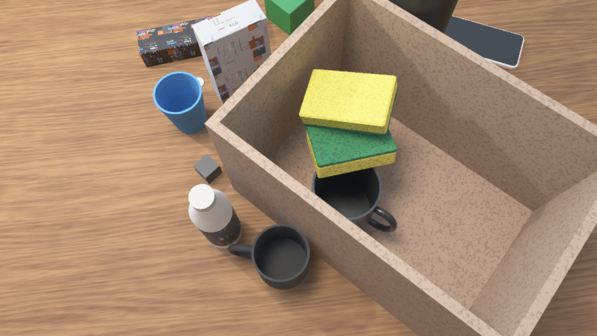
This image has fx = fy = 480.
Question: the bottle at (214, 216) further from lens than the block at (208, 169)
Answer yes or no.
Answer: no

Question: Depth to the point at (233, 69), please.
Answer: It's roughly 69 cm from the lens.

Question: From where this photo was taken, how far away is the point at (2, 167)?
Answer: 74 cm, roughly.

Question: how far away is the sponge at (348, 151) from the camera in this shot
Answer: I'd estimate 59 cm.

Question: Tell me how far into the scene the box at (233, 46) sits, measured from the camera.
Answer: Roughly 65 cm from the viewpoint.

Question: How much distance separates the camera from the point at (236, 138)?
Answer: 51 cm.

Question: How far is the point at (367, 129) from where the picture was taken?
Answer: Roughly 58 cm from the viewpoint.

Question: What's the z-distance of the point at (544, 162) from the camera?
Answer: Maybe 59 cm.

